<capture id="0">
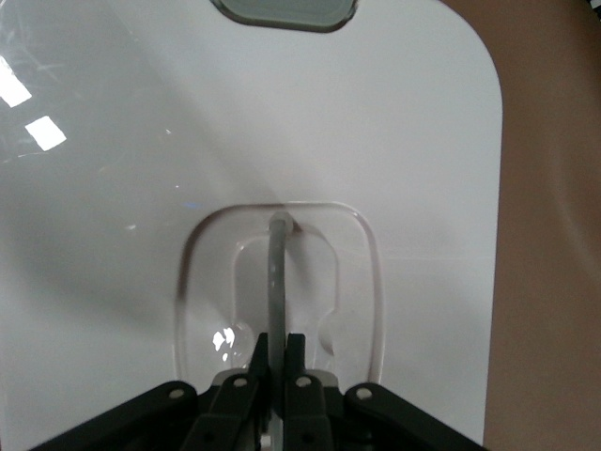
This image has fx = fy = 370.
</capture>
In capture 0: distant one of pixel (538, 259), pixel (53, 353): pixel (538, 259)
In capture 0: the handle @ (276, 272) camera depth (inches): 6.0
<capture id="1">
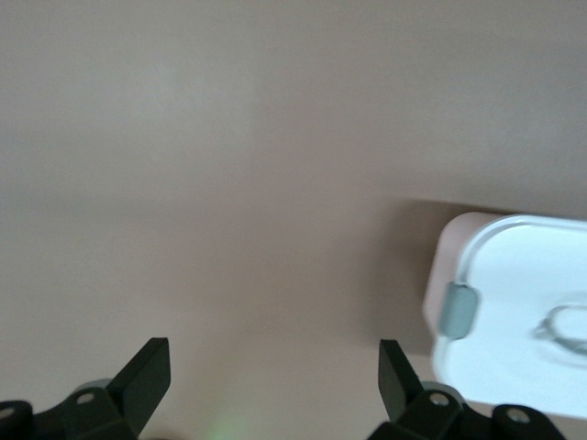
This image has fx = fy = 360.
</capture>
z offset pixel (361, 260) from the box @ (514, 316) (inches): 6.0
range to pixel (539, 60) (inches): 18.7
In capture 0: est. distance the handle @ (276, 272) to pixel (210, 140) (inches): 2.5
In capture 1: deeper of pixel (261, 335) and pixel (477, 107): pixel (261, 335)
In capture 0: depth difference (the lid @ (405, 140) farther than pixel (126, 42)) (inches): 0.9
